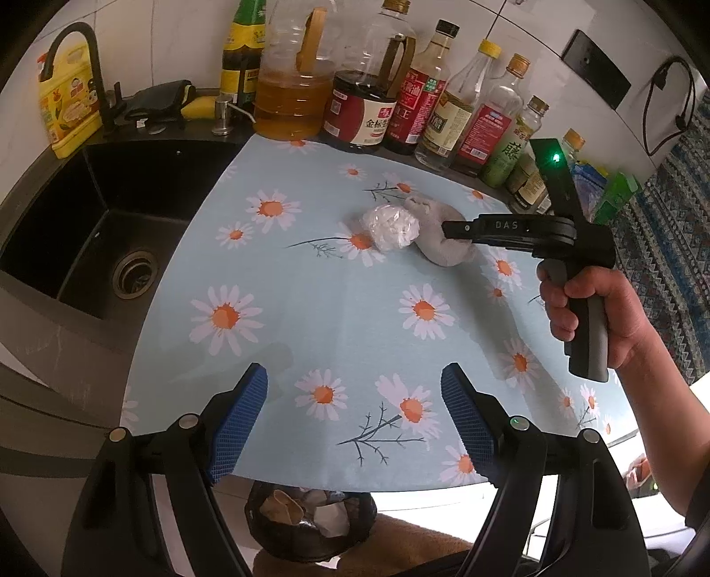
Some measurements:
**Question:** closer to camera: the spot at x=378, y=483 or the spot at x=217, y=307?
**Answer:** the spot at x=378, y=483

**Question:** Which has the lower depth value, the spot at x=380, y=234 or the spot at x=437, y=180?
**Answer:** the spot at x=380, y=234

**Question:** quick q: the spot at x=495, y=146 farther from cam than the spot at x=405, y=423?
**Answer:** yep

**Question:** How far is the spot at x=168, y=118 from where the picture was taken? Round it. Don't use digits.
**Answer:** thirty-three centimetres

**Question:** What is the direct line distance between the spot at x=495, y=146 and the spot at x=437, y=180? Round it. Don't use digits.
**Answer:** fourteen centimetres

